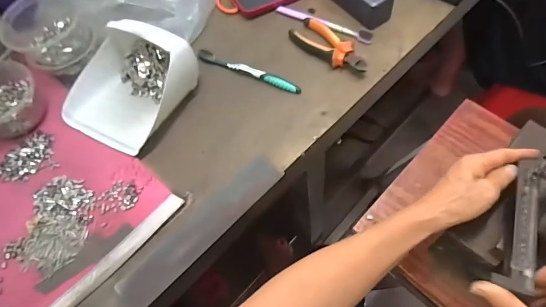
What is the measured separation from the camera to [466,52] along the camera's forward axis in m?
1.028

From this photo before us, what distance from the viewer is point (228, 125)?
537 millimetres

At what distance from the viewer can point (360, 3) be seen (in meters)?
0.579

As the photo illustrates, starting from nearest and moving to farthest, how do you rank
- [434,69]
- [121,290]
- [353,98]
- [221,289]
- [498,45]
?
[121,290] → [353,98] → [221,289] → [498,45] → [434,69]

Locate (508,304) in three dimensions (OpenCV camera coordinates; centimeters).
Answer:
(21.6, 13.9, 29.6)

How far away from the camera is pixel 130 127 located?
540mm

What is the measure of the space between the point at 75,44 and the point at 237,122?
0.286m

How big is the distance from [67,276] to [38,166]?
172mm

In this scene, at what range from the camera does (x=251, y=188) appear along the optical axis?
482 mm

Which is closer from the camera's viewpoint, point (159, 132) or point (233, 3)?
point (159, 132)

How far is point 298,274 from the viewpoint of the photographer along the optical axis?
12.53 inches

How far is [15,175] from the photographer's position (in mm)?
518

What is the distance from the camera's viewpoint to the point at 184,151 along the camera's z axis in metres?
0.520

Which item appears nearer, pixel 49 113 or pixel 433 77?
pixel 49 113

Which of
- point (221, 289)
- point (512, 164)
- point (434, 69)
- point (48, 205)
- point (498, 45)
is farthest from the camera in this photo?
point (434, 69)

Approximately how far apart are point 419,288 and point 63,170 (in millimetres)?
513

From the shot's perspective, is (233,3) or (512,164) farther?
(233,3)

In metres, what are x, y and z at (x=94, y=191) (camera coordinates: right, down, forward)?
(-0.235, 0.052, 0.492)

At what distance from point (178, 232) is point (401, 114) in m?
0.994

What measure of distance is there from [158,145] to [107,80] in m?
0.140

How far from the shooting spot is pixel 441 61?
1.132 m

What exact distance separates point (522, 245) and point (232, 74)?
45.6 cm

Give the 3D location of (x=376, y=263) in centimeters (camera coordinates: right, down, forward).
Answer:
(10.4, 11.0, 33.8)
